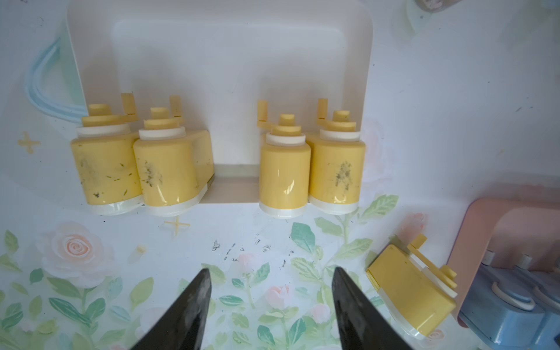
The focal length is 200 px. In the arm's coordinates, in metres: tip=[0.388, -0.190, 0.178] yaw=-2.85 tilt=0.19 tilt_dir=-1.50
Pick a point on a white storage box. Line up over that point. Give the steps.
White storage box: pixel (242, 76)
Where the gripper would land: (270, 201)
Error right in the picture: about -0.028 m
Error up in the picture: about 0.108 m
Picture right, in the arm's axes = (cos(yaw), sin(yaw)) = (cos(-2.85), sin(-2.85)) = (-0.958, -0.287)
Picture up, in the arm's axes = (-sin(yaw), cos(yaw)) = (0.287, -0.958)
Move = error right * picture right + error up * picture up = -0.028 * (-0.958, -0.287) + 0.108 * (0.287, -0.958) = (0.058, -0.095) m
Goal = tip + move = (0.388, -0.190) + (0.058, -0.095) = (0.446, -0.285) m
Distance to move = sqrt(0.058^2 + (-0.095)^2) = 0.111 m
Lined up before moving (within 0.02 m)? 0.111 >= 0.02, so no
